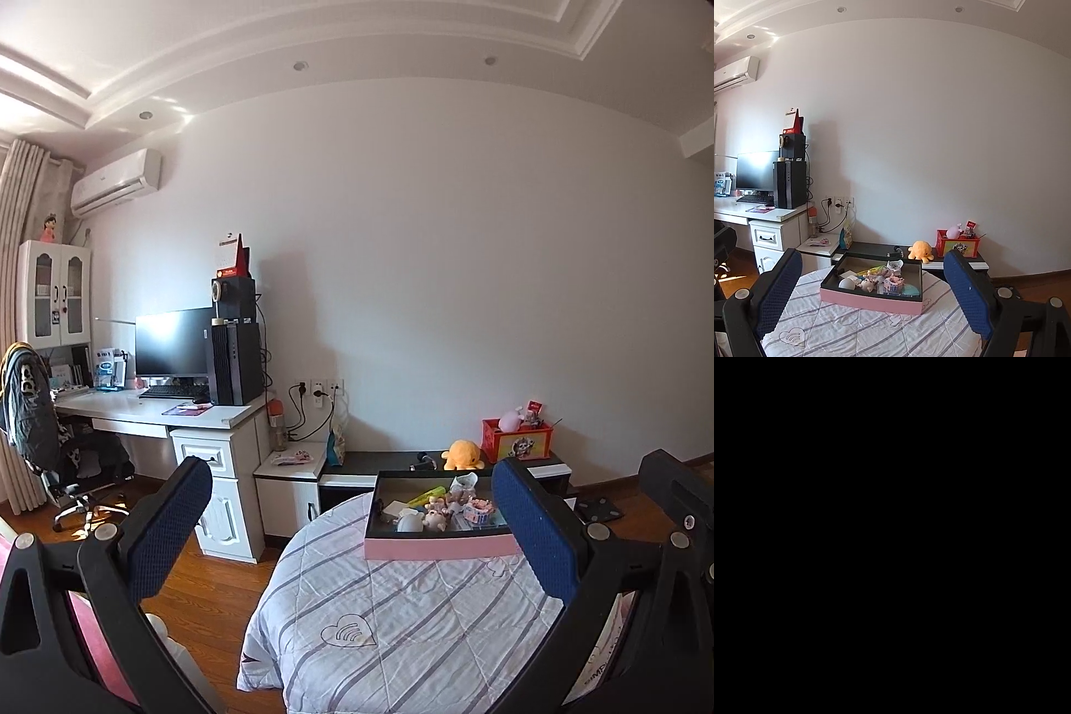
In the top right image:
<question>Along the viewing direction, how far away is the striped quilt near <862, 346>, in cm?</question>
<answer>About 32.9 centimeters.</answer>
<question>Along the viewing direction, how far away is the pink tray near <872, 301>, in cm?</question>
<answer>About 46.4 centimeters.</answer>
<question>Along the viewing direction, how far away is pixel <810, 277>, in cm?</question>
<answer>About 58.5 centimeters.</answer>
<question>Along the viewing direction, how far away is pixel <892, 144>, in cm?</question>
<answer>About 169.6 centimeters.</answer>
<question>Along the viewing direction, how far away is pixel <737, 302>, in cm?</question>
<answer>About 5.5 centimeters.</answer>
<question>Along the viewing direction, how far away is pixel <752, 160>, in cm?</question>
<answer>About 159.3 centimeters.</answer>
